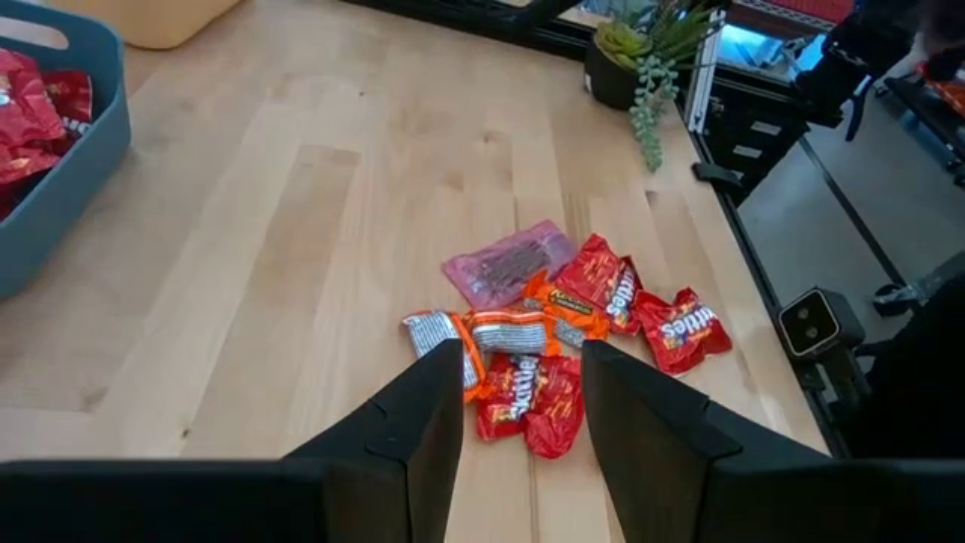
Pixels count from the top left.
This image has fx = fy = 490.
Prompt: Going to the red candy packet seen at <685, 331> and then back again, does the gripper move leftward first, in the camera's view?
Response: no

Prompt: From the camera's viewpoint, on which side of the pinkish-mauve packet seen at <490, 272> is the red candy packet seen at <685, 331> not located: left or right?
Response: left

